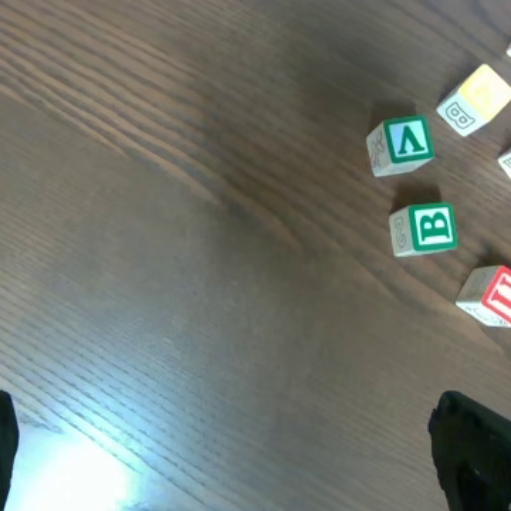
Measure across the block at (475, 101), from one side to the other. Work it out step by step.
Actual size ≈ 3.1 cm
Opposite edges: (459, 85), (492, 118)
Apparent size = √((492 − 459)² + (118 − 85)²) = 47 px
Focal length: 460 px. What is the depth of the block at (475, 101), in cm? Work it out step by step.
Depth = focal length × actual size ÷ apparent size = 460 × 3.1 ÷ 47 = 30.3 cm
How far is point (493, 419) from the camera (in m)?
0.078
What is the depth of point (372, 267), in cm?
32.1
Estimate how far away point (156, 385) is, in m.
0.305
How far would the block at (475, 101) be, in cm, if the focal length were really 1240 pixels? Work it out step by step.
Depth = focal length × actual size ÷ apparent size = 1240 × 3.1 ÷ 47 = 81.8 cm
